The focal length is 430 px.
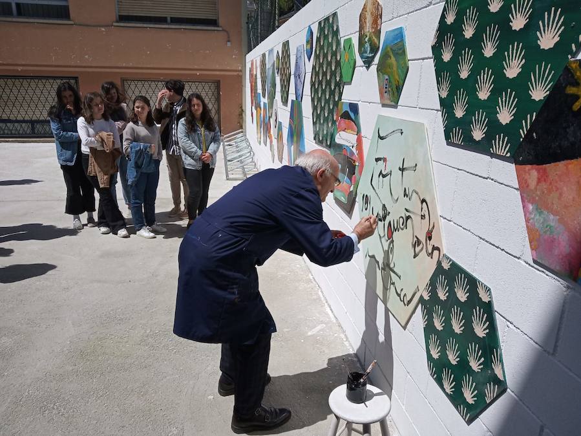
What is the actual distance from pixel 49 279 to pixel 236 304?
295 cm

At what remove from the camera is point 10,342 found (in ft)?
10.4

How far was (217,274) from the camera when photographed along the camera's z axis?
2.05 metres

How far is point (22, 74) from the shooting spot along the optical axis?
525 inches

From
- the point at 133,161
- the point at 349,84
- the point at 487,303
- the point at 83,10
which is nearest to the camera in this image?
the point at 487,303

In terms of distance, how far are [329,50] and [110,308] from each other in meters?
2.79

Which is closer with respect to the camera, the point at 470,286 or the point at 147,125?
the point at 470,286

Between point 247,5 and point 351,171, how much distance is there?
42.8 ft

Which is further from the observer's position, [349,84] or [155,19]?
[155,19]

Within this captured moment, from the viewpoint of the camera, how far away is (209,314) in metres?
2.10

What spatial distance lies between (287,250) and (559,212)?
1290 millimetres

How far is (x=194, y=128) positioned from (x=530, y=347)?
4411 mm

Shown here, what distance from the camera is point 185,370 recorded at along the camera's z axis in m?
2.91

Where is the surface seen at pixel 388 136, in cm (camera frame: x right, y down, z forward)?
(53, -44, 234)

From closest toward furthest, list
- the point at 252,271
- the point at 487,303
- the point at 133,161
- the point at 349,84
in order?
the point at 487,303
the point at 252,271
the point at 349,84
the point at 133,161

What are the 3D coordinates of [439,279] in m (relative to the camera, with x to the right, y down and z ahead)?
(0.66, 0.27, 1.91)

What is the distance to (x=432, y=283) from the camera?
1956 mm

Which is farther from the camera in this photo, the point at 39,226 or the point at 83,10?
the point at 83,10

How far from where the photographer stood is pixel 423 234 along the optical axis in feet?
6.70

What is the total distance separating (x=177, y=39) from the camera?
13.7 meters

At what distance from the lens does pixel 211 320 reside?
6.91ft

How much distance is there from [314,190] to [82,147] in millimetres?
3994

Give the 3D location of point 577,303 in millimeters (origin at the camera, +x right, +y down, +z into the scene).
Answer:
(790, 236, 1189)
